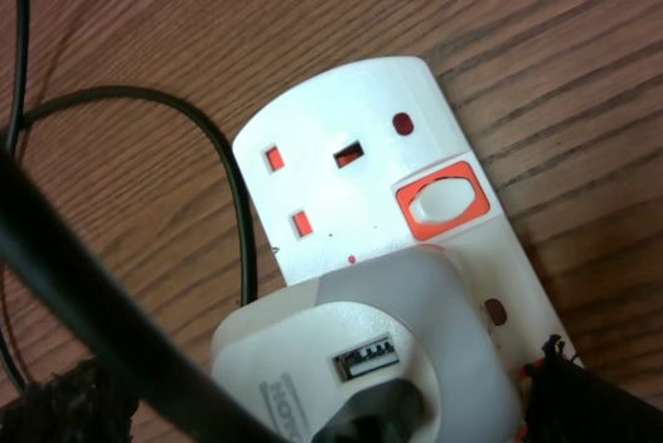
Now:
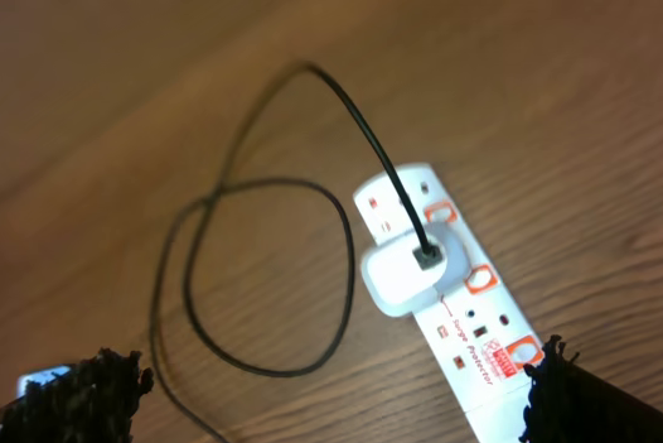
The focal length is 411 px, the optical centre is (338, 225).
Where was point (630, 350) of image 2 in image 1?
out of view
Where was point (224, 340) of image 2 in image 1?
hidden
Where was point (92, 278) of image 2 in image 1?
out of view
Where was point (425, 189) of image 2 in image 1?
[405, 125]
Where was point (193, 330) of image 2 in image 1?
[8, 360]
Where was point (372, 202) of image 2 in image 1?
[271, 156]
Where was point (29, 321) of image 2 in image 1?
out of view
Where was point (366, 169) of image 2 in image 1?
[281, 63]
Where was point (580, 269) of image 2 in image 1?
out of view
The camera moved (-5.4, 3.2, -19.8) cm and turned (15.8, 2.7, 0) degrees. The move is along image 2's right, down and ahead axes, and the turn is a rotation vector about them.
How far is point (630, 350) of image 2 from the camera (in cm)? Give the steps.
Same point in image 1: out of view, so can't triangulate
Estimated depth ≈ 26.6 cm
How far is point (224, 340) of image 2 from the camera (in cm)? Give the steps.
Same point in image 1: hidden, so can't triangulate
Estimated depth ≈ 36.8 cm
